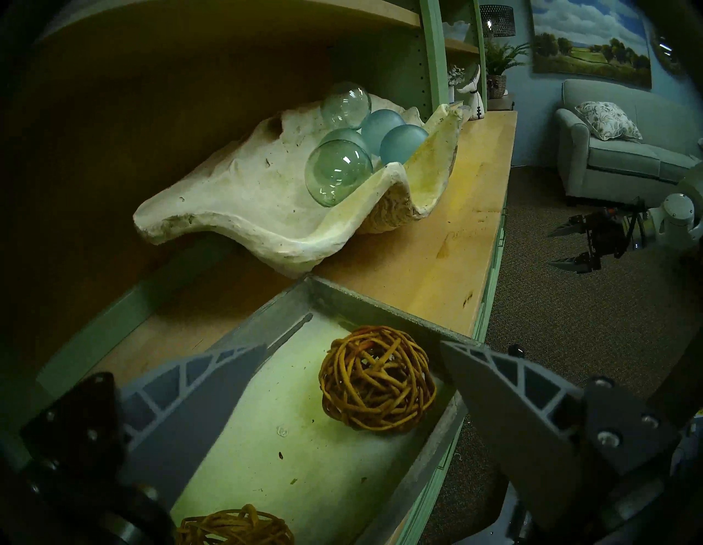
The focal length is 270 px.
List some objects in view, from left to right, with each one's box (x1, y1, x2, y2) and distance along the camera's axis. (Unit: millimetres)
- gray wooden tray: [123, 275, 476, 545]; 200 mm
- large white clam shell: [133, 95, 461, 277]; 386 mm
- glass ball: [305, 140, 373, 207]; 386 mm
- brown wicker ball: [319, 326, 436, 431]; 162 mm
- glass ball: [319, 128, 371, 157]; 462 mm
- glass ball: [321, 82, 371, 130]; 470 mm
- glass ball: [361, 109, 405, 156]; 505 mm
- glass ball: [380, 124, 428, 165]; 410 mm
- white bowl: [442, 21, 470, 42]; 860 mm
- green potted plant: [448, 65, 465, 104]; 943 mm
- white figurine: [457, 66, 485, 120]; 1079 mm
- green potted plant: [485, 39, 530, 99]; 1664 mm

